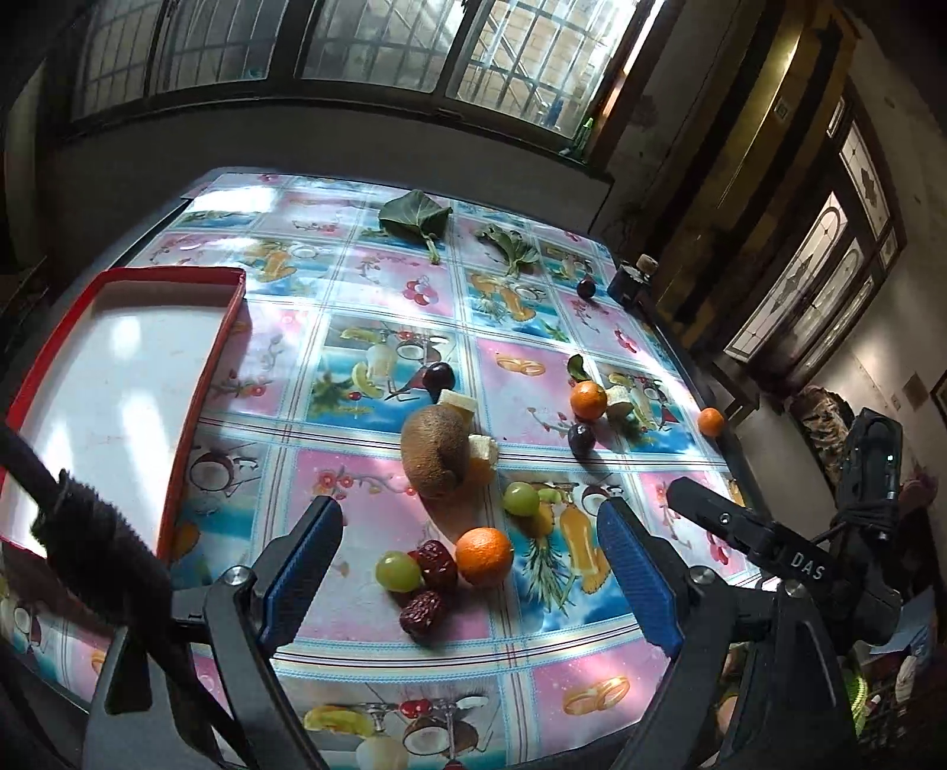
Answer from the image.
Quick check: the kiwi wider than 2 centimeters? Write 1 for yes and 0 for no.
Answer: 1
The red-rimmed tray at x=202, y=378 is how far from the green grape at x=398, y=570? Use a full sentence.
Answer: The distance of the green grape from the red-rimmed tray is about 18.4 centimeters.
